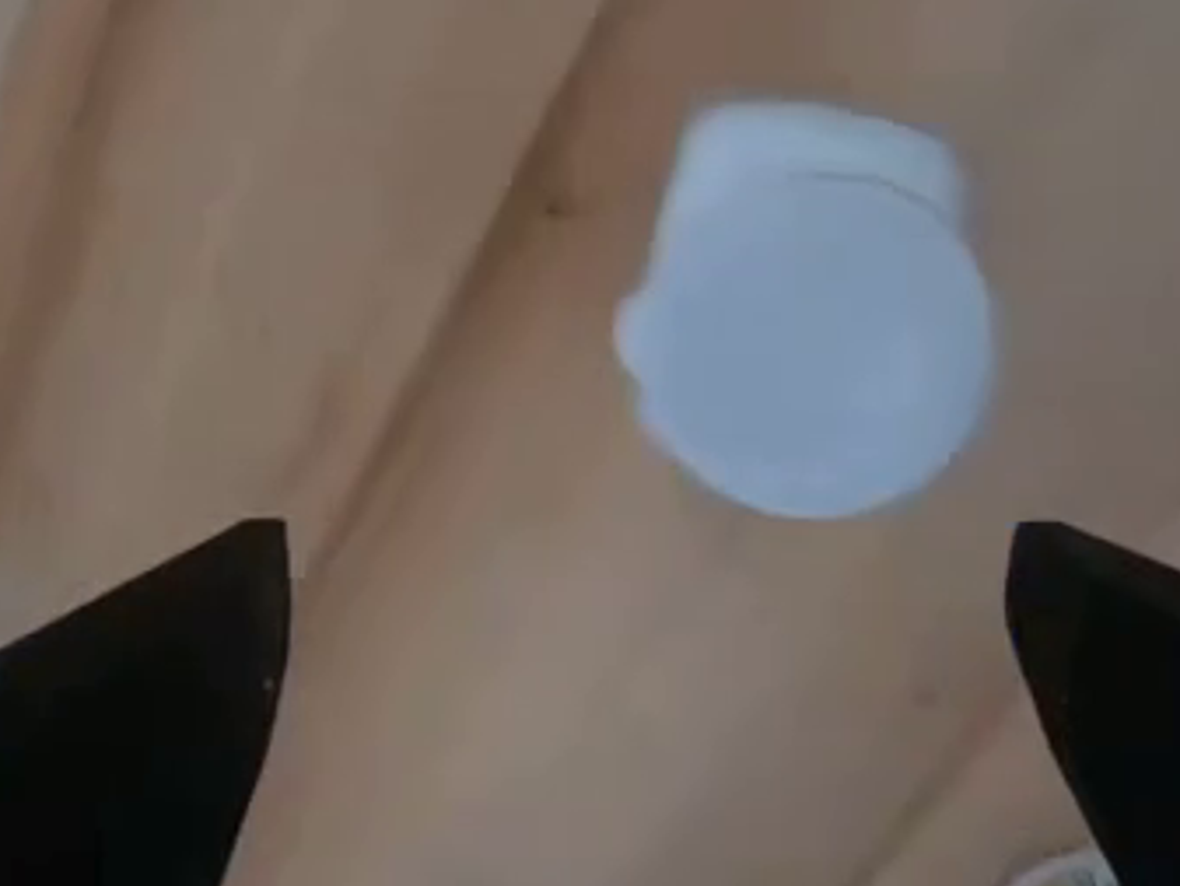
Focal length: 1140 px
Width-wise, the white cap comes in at 3.9 cm.
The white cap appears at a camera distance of 12.3 cm.
